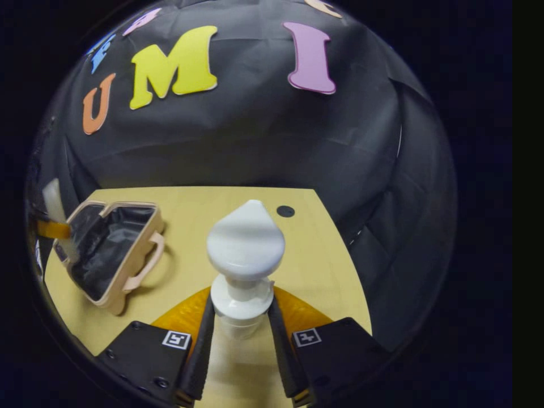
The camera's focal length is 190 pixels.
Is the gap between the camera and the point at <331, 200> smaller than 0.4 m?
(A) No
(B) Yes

A

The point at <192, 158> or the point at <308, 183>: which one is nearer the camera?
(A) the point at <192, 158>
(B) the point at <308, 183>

A

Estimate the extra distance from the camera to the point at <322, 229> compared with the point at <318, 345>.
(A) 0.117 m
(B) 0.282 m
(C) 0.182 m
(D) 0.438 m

D

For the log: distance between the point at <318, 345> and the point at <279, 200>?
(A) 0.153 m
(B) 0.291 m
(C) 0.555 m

C

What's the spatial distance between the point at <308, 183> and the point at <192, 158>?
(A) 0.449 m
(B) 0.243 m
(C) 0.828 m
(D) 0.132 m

A

